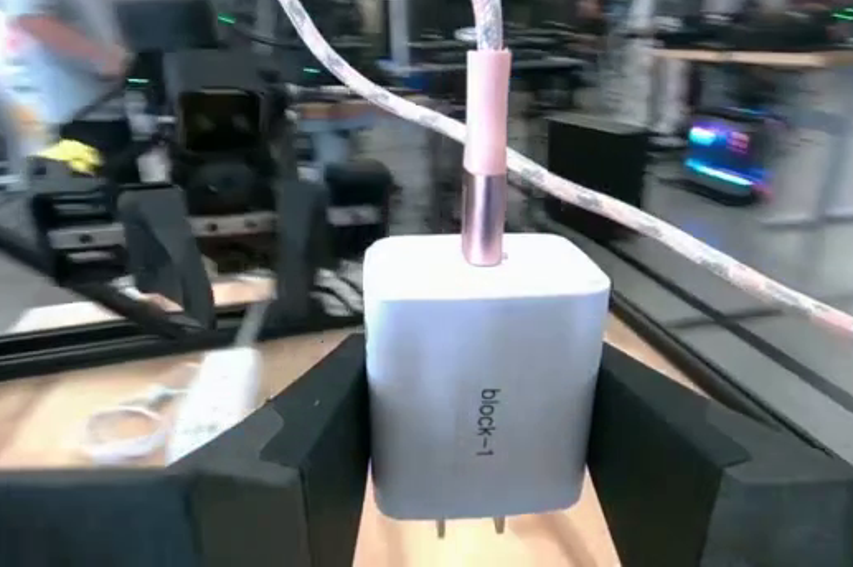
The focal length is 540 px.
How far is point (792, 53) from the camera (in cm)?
251.2
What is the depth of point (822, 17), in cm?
260.4
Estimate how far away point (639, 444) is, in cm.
7.7
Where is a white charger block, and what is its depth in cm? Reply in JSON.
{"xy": [485, 333], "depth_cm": 8.3}
